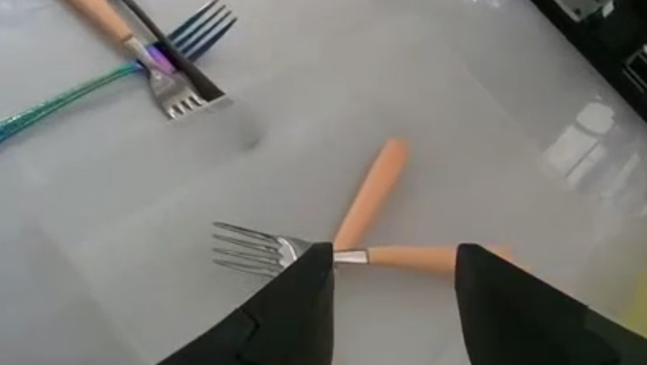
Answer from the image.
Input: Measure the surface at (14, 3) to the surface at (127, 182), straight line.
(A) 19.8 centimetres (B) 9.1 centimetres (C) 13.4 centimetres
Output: (C) 13.4 centimetres
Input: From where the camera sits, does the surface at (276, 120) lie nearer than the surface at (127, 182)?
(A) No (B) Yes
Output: (A) No
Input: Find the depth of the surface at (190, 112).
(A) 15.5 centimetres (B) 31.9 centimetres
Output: (B) 31.9 centimetres
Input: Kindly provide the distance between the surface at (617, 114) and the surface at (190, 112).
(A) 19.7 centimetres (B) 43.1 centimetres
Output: (B) 43.1 centimetres
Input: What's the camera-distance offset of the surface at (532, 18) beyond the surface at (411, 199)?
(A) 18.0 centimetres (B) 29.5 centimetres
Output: (A) 18.0 centimetres
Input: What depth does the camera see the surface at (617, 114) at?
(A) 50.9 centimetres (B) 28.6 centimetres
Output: (A) 50.9 centimetres
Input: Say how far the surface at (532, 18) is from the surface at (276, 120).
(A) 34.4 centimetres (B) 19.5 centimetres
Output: (A) 34.4 centimetres
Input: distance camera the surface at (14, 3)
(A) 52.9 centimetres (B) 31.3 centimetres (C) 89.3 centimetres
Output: (B) 31.3 centimetres
